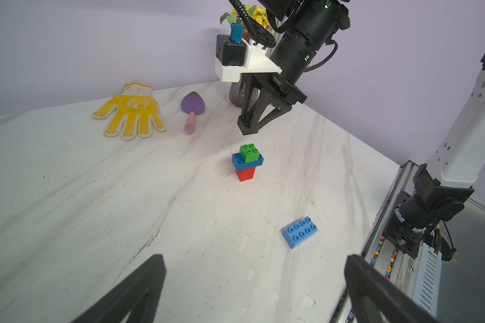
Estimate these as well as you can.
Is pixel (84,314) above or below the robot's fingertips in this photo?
Below
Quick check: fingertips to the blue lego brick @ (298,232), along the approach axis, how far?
19.4 cm
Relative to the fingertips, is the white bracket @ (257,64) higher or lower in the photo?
Higher
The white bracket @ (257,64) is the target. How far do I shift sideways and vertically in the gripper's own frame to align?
Left: 0.1 cm, up: 8.5 cm
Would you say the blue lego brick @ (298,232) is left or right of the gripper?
Right
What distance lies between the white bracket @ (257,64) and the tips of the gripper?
24.0 cm
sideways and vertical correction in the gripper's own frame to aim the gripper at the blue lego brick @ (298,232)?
Right: 7.8 cm, down: 18.5 cm
